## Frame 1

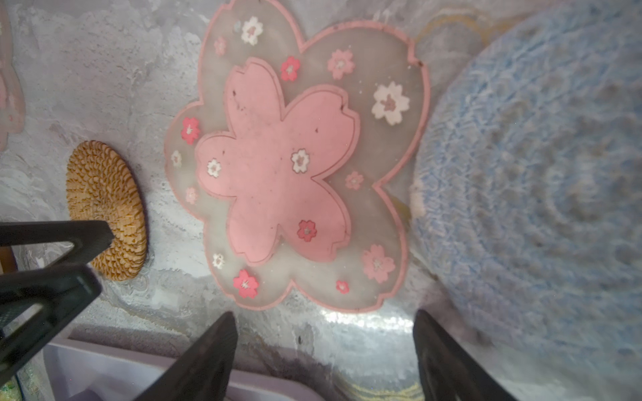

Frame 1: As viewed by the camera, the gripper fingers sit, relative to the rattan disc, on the right.
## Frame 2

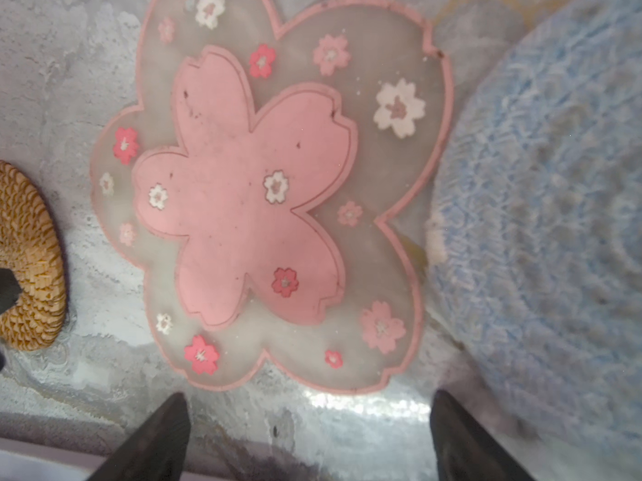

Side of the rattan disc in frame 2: left.
